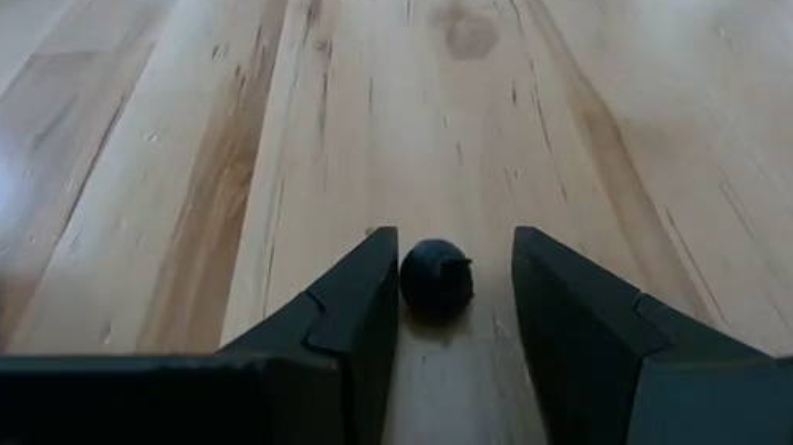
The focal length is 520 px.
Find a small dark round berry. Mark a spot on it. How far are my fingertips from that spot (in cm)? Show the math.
Where the fingertips would meet: pixel (465, 254), depth ≈ 11.0 cm
Small dark round berry: pixel (437, 285), depth ≈ 9.8 cm
Ahead = object depth − fingertip depth = 9.8 − 11.0 = -1.2 cm
Right of the fingertips ≈ -0.6 cm
Down from the fingertips ≈ 0.4 cm
Straight-line distance = √(ahead² + right² + down²) = √((-1.2)² + (-0.6)² + 0.4²) = 1.4 cm
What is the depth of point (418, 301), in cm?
10.0
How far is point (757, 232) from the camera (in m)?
0.112
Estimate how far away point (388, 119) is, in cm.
14.3
